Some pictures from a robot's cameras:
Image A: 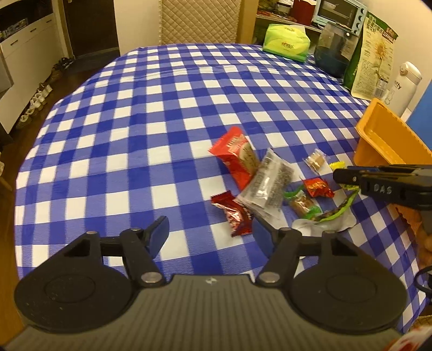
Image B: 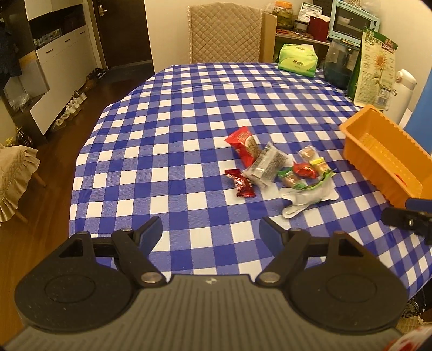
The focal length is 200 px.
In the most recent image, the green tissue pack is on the right.
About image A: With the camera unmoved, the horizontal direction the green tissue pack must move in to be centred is left.
